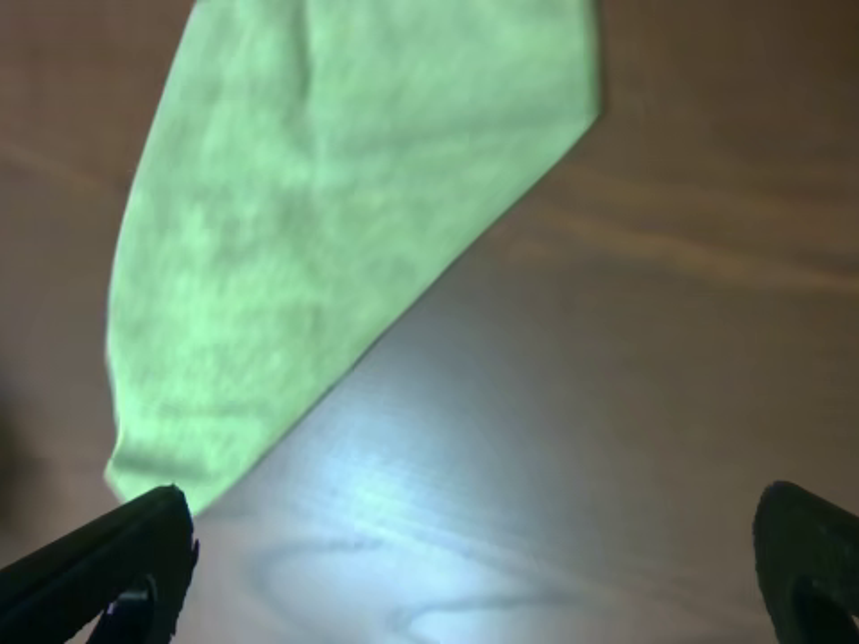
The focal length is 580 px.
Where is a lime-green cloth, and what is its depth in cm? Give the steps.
Location: (367, 118)
Opposite edges: (174, 68), (408, 302)
Apparent span = sqrt((408 - 174)^2 + (302 - 68)^2) = 331 px
Real span: about 19.5 cm
Distance = focal length * real span / apparent span = 580 * 19.5 / 331 = 34.2 cm
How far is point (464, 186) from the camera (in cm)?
30.8
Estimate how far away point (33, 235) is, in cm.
37.0
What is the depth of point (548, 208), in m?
0.300
